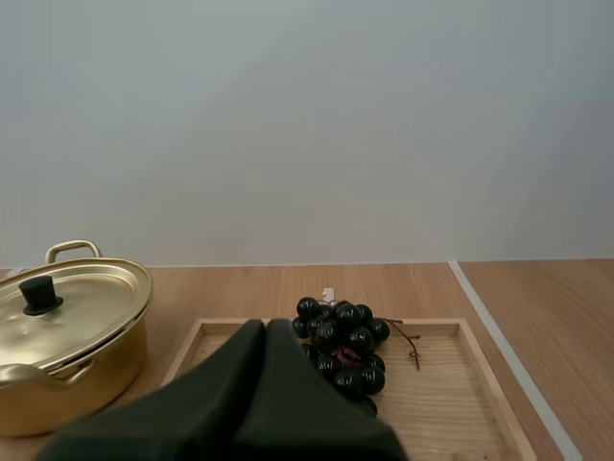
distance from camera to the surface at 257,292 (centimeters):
45.2
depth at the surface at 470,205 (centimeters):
46.0
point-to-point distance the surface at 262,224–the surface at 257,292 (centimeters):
9.1
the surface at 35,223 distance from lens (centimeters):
50.3
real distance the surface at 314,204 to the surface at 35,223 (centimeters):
38.2
